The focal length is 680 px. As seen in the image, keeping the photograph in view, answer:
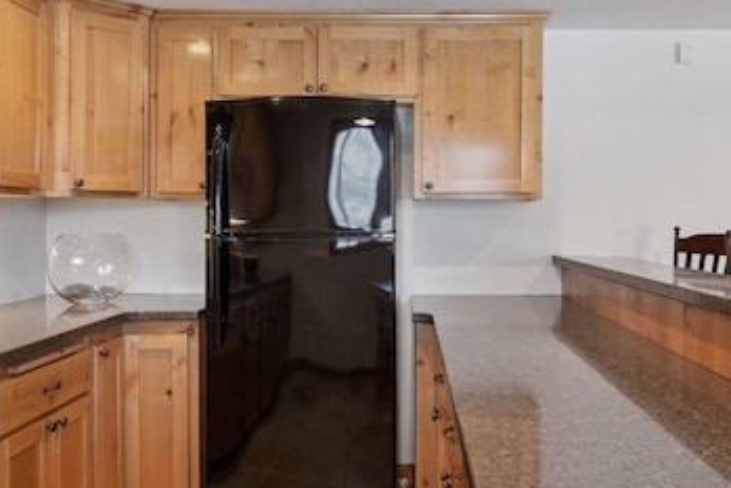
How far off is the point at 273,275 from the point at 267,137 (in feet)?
1.63

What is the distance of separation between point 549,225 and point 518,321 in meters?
1.01

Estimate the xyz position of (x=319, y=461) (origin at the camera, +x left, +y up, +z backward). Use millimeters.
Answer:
(166, -794, -2503)

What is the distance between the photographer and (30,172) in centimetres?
258

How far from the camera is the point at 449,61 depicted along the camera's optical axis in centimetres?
279

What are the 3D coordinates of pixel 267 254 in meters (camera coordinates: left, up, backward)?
(0.35, -0.04, -2.47)

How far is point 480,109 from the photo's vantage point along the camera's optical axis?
2793 millimetres

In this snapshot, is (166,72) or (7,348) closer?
(7,348)

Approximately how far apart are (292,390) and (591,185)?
1.73m

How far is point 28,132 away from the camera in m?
2.55

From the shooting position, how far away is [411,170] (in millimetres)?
3044

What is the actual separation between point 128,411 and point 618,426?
2.04 metres

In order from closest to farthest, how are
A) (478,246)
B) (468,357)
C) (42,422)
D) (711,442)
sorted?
(711,442), (468,357), (42,422), (478,246)

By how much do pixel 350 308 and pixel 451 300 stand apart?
667 millimetres

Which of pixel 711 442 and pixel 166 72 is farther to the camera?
pixel 166 72

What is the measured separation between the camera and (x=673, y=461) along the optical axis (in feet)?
3.13

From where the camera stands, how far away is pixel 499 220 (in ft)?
10.4

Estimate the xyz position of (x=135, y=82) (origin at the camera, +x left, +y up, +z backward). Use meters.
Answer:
(0.94, 0.66, -2.81)

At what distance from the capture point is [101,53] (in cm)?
274

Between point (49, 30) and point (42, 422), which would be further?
point (49, 30)

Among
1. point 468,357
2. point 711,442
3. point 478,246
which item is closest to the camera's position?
point 711,442

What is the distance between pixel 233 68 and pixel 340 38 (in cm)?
46

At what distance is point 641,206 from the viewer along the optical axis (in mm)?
3219
